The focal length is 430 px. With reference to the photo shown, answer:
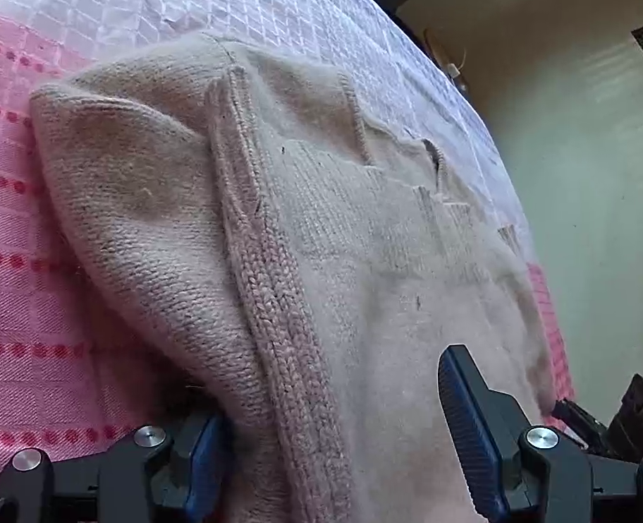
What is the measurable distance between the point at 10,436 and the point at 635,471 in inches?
5.24

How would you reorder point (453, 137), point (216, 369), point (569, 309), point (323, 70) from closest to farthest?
point (216, 369) → point (323, 70) → point (453, 137) → point (569, 309)

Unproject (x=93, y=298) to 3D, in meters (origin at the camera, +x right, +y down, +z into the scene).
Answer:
(-0.059, 0.010, 0.101)

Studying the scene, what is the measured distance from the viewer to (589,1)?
1466 mm

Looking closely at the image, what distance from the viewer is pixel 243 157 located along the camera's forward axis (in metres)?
0.114

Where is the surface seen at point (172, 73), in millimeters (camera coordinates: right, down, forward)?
(-47, -58, 121)

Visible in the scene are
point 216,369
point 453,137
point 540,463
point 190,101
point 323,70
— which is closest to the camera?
point 540,463

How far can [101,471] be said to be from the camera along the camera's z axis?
0.068 meters

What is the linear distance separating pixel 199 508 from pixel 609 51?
2122mm

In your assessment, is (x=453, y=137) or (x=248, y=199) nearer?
(x=248, y=199)

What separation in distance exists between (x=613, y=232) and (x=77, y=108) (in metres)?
1.864

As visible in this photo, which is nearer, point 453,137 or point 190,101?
point 190,101

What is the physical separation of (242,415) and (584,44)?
2.105 meters

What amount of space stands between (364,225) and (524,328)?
286mm

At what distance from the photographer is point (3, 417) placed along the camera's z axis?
0.071 metres

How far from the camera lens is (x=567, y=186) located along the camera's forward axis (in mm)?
1585

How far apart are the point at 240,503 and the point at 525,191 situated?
1.854 metres

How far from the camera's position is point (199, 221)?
0.350 ft

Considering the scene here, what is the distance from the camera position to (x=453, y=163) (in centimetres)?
48.1

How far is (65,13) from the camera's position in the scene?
0.366ft

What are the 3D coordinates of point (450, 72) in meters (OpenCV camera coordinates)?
(0.443, -0.650, 1.348)

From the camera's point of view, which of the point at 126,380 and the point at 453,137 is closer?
the point at 126,380

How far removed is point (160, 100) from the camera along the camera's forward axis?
11.4 cm
